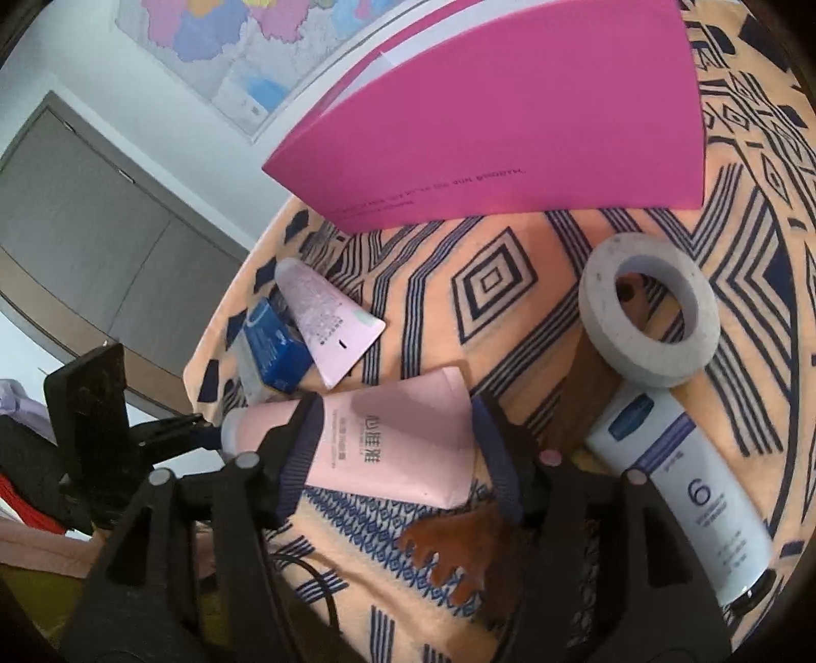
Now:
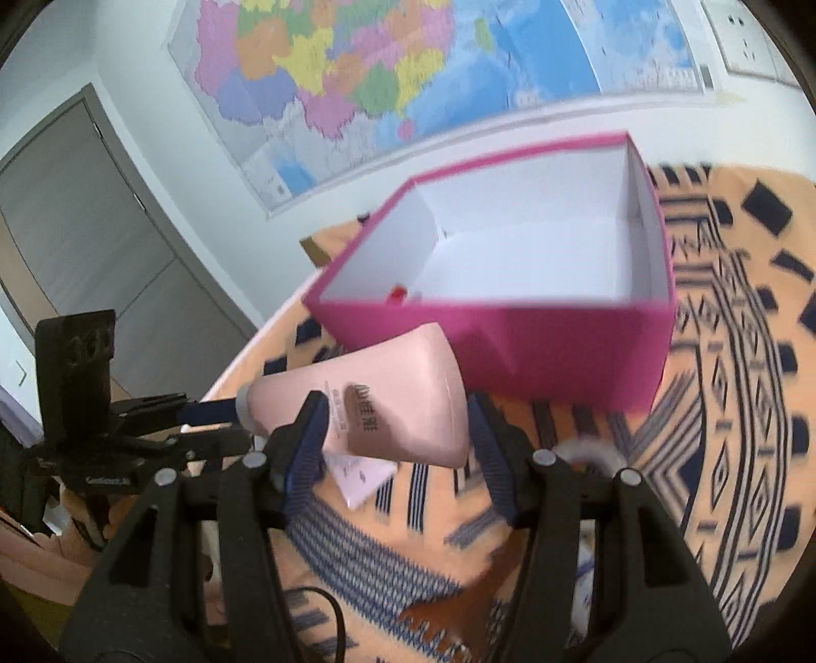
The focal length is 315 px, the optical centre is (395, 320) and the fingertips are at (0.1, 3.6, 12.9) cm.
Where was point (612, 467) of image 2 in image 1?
[675, 265]
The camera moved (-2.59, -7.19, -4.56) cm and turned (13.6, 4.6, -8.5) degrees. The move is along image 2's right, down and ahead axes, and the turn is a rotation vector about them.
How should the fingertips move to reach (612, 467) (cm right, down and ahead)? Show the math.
Match in image 1: (675, 265)
Lens distortion: too large to triangulate
Estimated depth ~ 14.0 cm
Right of the camera ~ 13.0 cm
Down from the camera ~ 8.8 cm
Offset = (right, down, depth) - fingertips = (13.0, 8.8, 14.0) - (0.1, 3.6, 12.9) = (12.9, 5.2, 1.1) cm
Would the fingertips close on that exact spot? no
